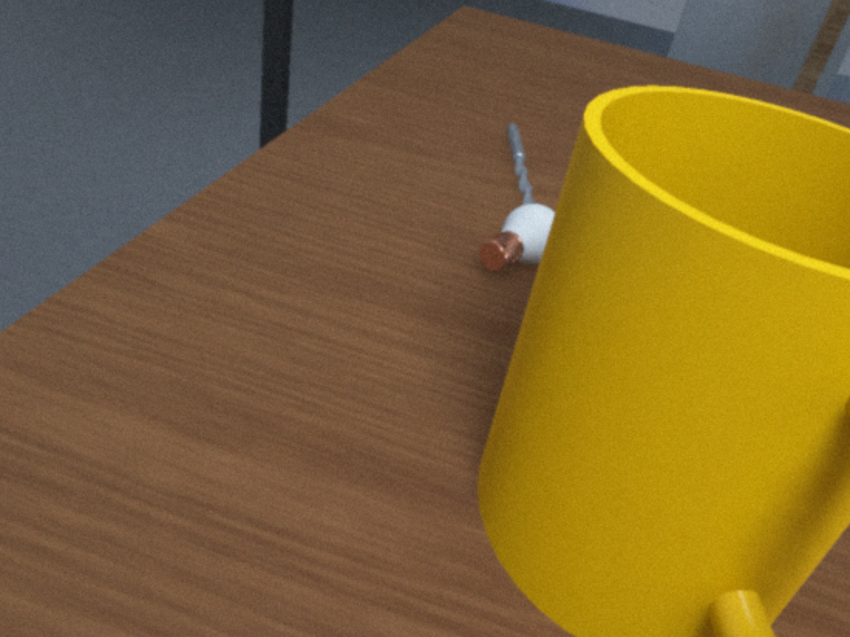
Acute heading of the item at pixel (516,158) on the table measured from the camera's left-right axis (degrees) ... 90
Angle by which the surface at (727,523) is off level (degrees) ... 90
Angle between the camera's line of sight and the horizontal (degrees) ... 38
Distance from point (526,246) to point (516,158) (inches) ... 4.0
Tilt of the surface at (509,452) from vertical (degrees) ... 0
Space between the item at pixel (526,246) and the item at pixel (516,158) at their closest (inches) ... 1.1
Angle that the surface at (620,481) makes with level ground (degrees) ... 90
